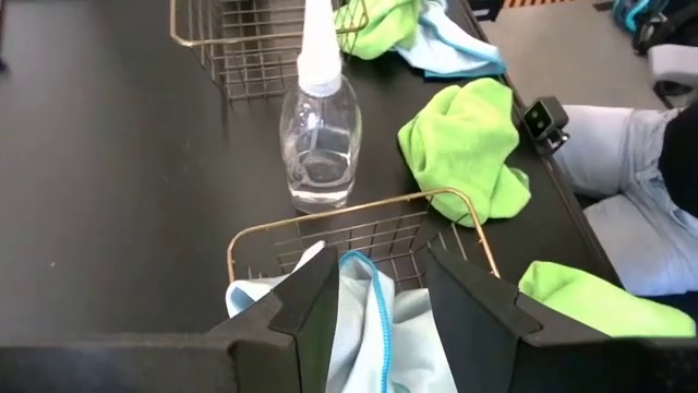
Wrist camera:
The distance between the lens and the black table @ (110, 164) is 44.7 cm.
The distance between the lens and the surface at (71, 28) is 53.2 cm.
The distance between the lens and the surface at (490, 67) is 54.2 cm.
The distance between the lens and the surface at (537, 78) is 170.4 cm.
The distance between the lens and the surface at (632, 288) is 67.3 cm.
